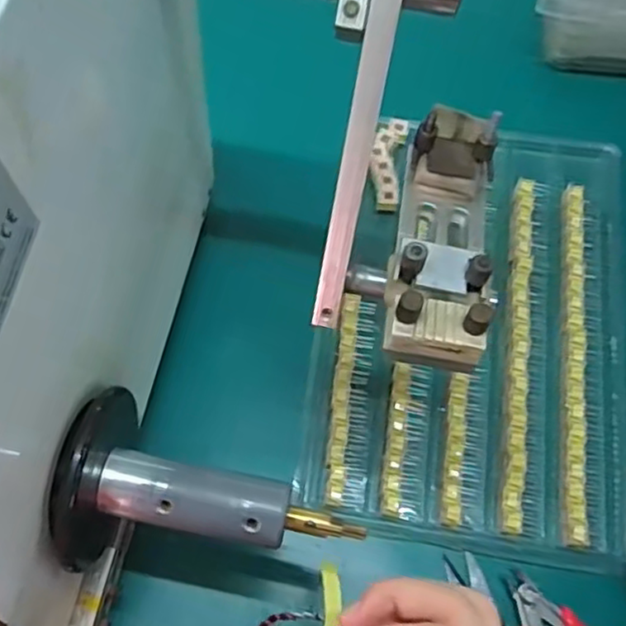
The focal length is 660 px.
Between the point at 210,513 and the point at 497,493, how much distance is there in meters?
0.205

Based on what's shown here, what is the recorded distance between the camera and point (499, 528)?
0.401 meters

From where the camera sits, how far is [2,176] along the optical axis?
0.193 m

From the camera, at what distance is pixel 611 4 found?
0.524 m

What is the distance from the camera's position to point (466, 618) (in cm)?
25.2

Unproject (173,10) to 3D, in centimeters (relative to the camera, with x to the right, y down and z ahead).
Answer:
(-6.7, -14.0, 32.1)

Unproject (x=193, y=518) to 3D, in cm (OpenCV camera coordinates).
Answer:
(-5.4, 9.4, 28.8)

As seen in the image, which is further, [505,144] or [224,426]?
[505,144]

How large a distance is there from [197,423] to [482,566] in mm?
197

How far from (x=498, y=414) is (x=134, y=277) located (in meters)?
0.251

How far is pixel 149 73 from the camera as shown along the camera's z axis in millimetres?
313

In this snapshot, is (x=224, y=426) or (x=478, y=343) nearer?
(x=478, y=343)

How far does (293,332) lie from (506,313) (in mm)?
147

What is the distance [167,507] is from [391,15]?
228 mm

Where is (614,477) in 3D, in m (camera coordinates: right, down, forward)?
(0.188, 0.106, 0.418)

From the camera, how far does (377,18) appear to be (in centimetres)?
27.8

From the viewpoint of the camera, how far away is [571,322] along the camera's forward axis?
0.458 meters

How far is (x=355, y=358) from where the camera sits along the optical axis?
44.5cm

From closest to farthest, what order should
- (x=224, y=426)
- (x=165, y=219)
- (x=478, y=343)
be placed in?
(x=478, y=343) < (x=165, y=219) < (x=224, y=426)

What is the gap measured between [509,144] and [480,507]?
274mm

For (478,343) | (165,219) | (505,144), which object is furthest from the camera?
(505,144)

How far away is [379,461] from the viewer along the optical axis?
42.1cm

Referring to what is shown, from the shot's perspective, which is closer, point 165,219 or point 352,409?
point 165,219
